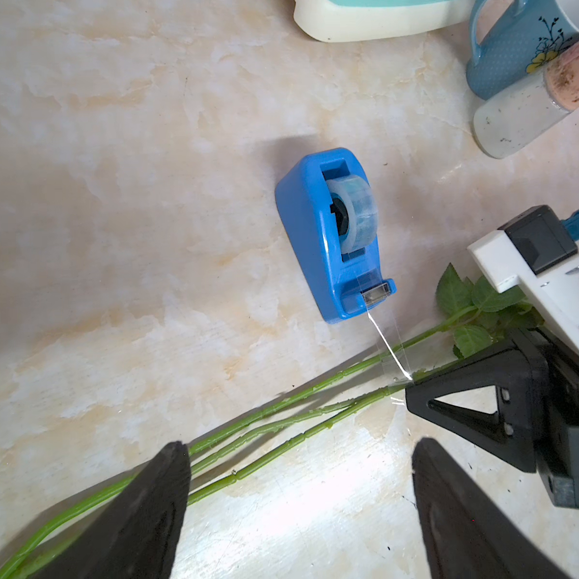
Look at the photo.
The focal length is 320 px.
how far is the hand from the blue dispenser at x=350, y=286 at the finger tips
Answer in centimetres.
Answer: 16.1 cm
Distance the end effector must still advance to draw even with the tape at x=350, y=187? Answer in centimetres.
Answer: 16.1 cm
how do i move the hand so it points straight at the tape at x=350, y=187, left/right and up/down
Answer in centimetres.
Answer: right 3.6 cm, up 3.9 cm
